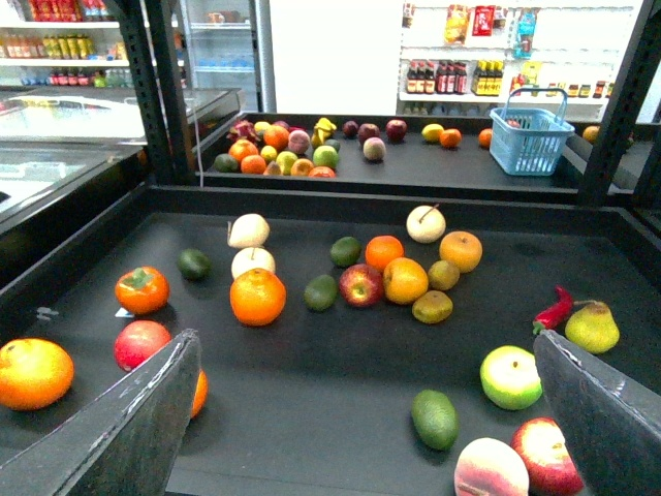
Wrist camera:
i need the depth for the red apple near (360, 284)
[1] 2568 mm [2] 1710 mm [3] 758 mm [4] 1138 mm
3
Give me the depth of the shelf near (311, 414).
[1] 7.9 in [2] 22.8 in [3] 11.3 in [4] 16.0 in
2
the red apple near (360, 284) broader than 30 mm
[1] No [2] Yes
2
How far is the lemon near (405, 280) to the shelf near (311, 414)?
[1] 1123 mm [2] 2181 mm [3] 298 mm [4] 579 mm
3
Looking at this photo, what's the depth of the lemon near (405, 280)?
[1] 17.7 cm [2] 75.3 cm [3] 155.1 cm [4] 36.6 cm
2
